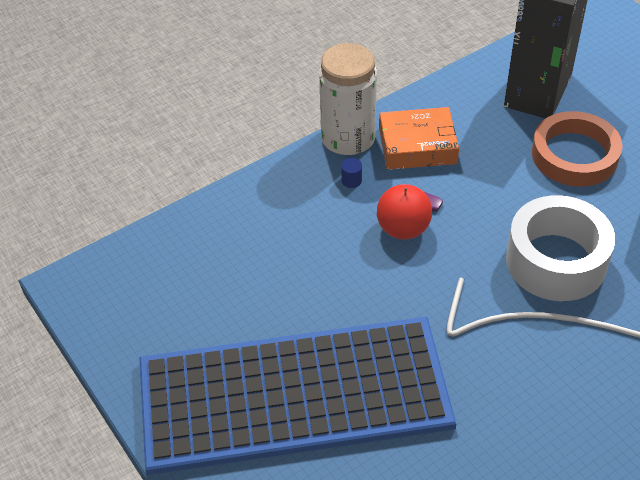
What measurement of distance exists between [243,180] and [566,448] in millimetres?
487

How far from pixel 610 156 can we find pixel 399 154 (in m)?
0.246

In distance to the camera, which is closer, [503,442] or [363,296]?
[503,442]

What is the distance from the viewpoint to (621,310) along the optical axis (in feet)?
3.658

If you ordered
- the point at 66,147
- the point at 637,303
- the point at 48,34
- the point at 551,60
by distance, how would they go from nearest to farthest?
the point at 637,303 < the point at 551,60 < the point at 66,147 < the point at 48,34

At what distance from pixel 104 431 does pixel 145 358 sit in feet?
2.986

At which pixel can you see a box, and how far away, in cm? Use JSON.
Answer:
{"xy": [418, 138], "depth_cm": 124.9}

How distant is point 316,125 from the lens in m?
2.431

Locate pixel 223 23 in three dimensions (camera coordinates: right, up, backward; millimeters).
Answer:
(-246, 551, -2679)

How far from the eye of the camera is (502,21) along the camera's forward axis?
2658 mm

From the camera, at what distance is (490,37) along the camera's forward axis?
103.09 inches

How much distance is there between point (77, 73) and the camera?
101.09 inches

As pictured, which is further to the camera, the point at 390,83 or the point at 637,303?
the point at 390,83

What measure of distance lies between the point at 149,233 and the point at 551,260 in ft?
1.472

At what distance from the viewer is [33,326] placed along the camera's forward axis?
6.833ft

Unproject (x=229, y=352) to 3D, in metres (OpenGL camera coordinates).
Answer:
(-0.092, -0.115, -1.072)

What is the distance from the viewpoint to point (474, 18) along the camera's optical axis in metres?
2.668

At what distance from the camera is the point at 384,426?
1016 millimetres
